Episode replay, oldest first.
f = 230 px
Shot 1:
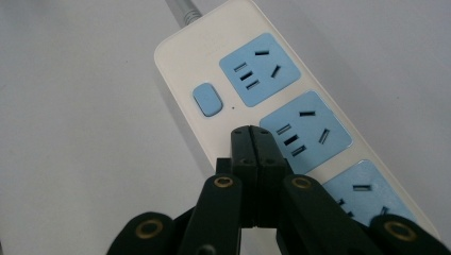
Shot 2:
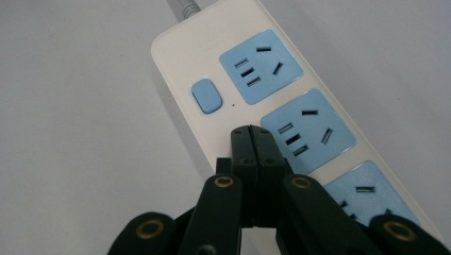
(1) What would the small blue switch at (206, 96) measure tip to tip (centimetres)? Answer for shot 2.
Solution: 1.9 cm
